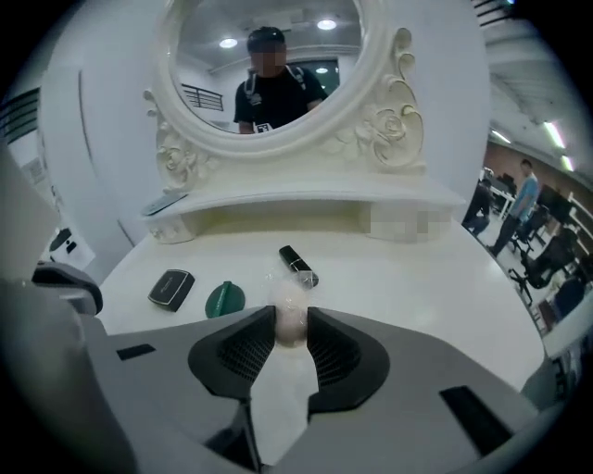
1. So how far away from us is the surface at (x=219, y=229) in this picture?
Maybe 32.2 cm.
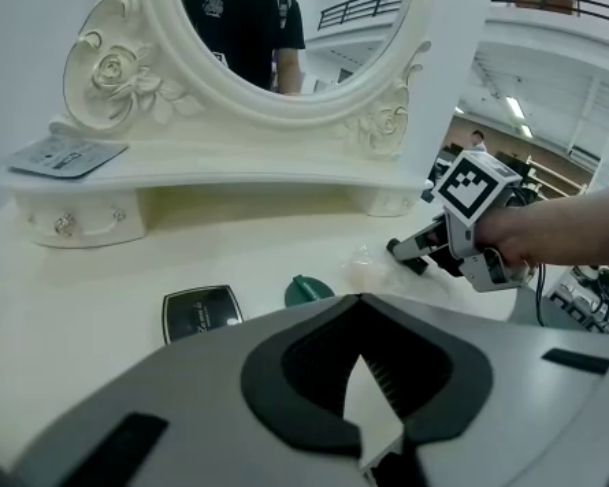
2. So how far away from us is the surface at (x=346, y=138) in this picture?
Maybe 39.3 cm.
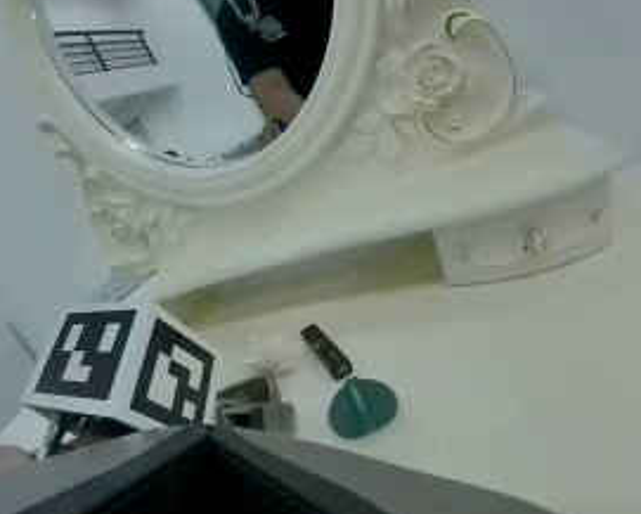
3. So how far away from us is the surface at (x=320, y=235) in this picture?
Maybe 39.5 cm.
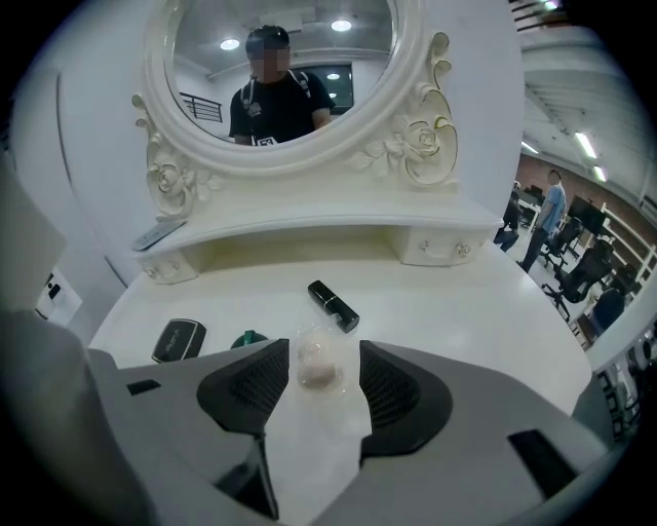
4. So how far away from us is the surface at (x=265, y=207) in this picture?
Maybe 28.3 cm.
